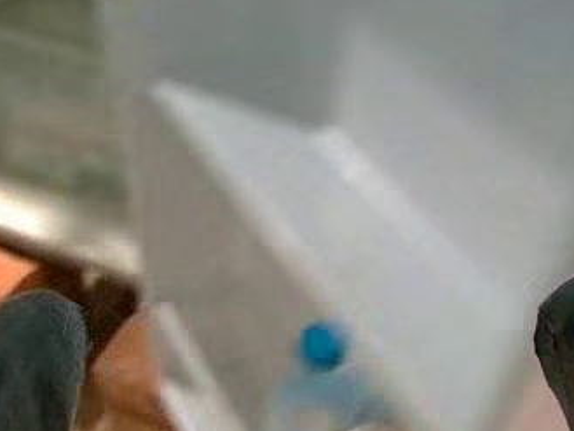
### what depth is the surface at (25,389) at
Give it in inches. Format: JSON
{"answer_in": 3.0}

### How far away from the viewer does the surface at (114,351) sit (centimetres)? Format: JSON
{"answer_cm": 82.5}

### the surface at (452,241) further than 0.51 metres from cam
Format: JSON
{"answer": false}

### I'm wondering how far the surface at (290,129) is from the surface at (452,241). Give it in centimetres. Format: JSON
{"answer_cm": 13.2}

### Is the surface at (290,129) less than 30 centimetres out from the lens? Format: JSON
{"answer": false}

